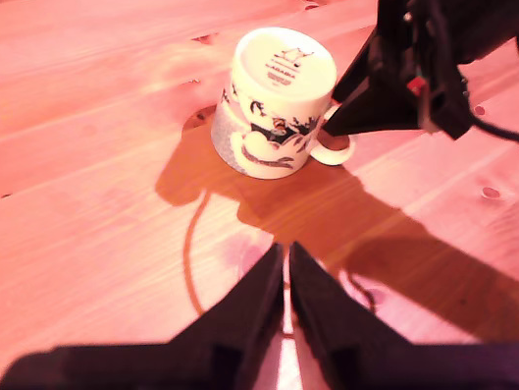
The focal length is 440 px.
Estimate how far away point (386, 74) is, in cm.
23.4
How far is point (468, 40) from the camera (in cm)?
23.6
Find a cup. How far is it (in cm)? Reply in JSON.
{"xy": [273, 105], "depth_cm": 28.5}
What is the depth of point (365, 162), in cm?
37.3
